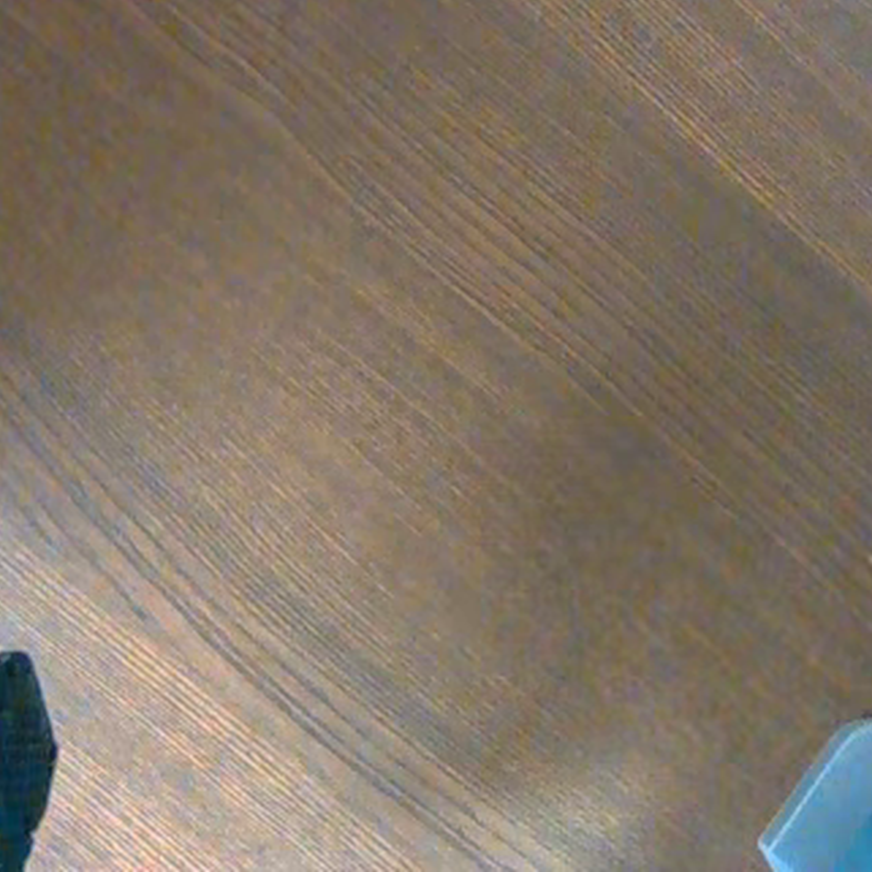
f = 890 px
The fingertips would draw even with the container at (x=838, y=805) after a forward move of 0.157 m.
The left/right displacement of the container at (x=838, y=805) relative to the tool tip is 0.134 m right.
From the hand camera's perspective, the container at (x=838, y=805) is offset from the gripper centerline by 0.217 m down.
